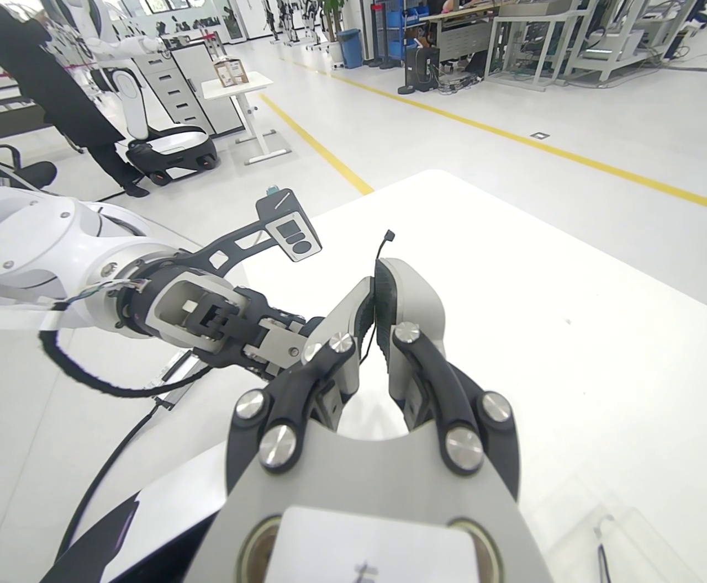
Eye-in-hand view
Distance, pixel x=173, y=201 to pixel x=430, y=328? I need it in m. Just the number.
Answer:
2.92
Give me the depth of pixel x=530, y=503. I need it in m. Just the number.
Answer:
0.25
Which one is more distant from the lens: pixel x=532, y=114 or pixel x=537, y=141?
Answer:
pixel x=532, y=114
